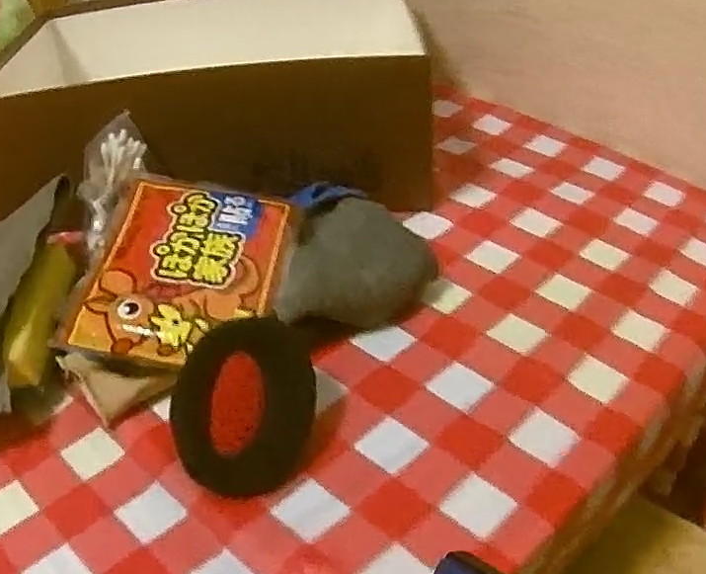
(1) depth from camera for point (640, 57)
1. 98.0 centimetres
2. 54.4 centimetres
3. 30.2 centimetres
Solution: 2
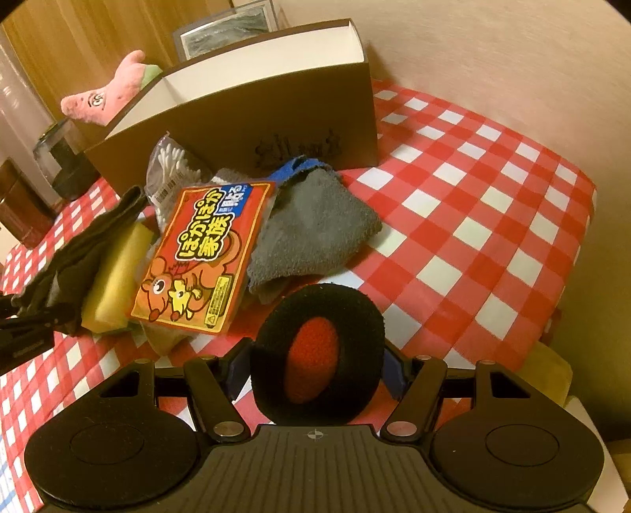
(2) depth from camera for point (128, 217)
1. 41.0 centimetres
2. 24.5 centimetres
3. 8.8 centimetres
4. 14.7 centimetres
Solution: 2
